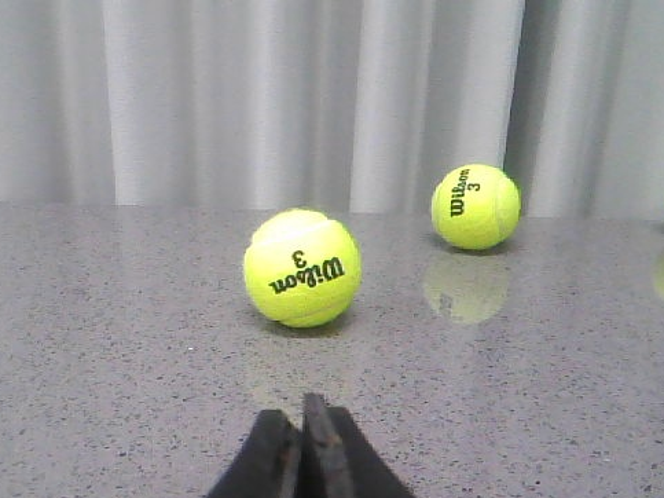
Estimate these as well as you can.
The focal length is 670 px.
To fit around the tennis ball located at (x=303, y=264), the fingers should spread 6.4 centimetres.
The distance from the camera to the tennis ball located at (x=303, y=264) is 36.3 centimetres.
